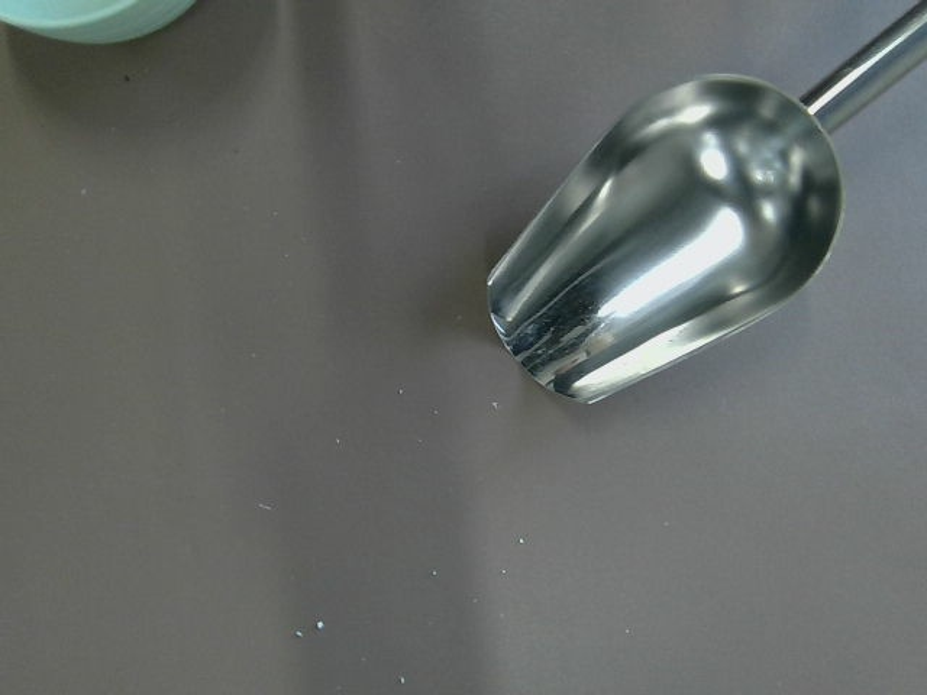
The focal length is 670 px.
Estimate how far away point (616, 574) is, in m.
0.301
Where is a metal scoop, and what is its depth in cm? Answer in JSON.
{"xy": [674, 239], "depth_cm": 27.5}
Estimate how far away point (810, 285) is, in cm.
29.3
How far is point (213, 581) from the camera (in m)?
0.317
